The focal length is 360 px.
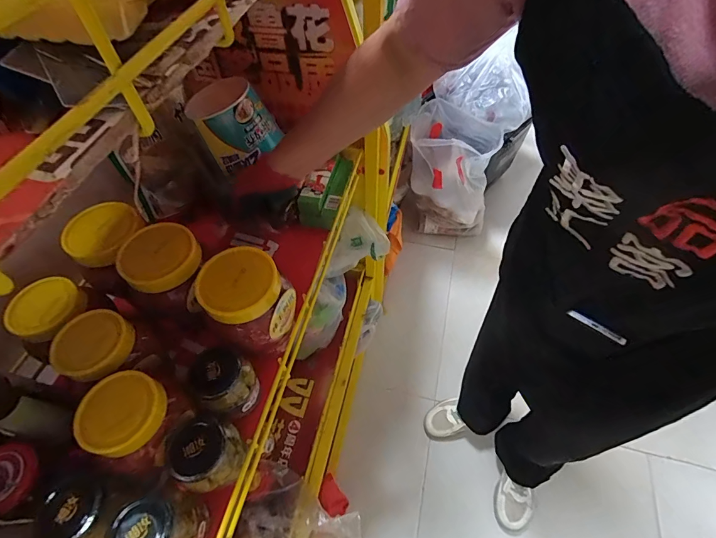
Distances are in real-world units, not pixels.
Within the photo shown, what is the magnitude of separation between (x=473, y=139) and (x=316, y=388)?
94.8 centimetres

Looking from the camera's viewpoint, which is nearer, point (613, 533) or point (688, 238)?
point (688, 238)

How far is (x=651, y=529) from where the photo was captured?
0.86m

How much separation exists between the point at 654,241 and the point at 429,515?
966mm

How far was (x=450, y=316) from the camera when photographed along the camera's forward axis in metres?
1.39

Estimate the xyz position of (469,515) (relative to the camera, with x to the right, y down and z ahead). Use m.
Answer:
(0.292, 0.644, 0.953)

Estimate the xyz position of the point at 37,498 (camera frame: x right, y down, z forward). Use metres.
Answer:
(-0.323, 0.232, 0.367)

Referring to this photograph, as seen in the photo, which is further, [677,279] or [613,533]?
[613,533]

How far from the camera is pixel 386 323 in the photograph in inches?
55.08

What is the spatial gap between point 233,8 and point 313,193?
0.39 m

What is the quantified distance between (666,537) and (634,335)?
2.729ft

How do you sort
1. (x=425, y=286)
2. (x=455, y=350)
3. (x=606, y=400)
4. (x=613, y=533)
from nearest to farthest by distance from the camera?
1. (x=606, y=400)
2. (x=613, y=533)
3. (x=455, y=350)
4. (x=425, y=286)

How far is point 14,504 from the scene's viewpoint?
1.153 ft

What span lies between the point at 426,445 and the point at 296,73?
1.03 meters

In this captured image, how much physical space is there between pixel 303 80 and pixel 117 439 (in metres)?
0.57

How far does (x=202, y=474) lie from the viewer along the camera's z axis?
14.17 inches

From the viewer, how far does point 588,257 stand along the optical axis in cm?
33.9

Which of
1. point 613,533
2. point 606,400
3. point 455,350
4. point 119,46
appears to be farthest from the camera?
point 455,350

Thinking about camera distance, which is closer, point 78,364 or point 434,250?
point 78,364

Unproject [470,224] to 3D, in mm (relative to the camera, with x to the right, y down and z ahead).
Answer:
(434, -171, 1408)

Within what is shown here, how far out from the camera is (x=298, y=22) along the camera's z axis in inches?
21.92

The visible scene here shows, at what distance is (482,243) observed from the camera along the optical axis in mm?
1477

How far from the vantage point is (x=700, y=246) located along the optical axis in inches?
9.31
